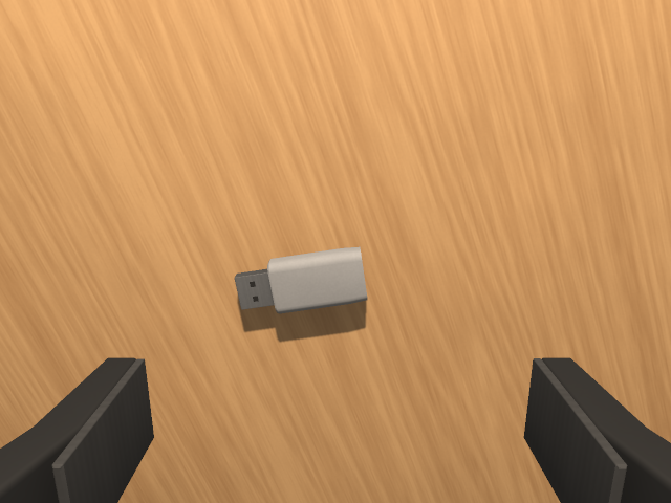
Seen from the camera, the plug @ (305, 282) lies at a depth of 16.5 centimetres.
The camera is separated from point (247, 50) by 15.4 centimetres.
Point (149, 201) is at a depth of 16.7 centimetres.
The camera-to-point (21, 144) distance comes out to 16.2 centimetres.
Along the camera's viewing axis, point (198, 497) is 20.1 centimetres out.
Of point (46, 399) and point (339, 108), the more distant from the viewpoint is point (46, 399).
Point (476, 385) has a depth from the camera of 18.7 centimetres.
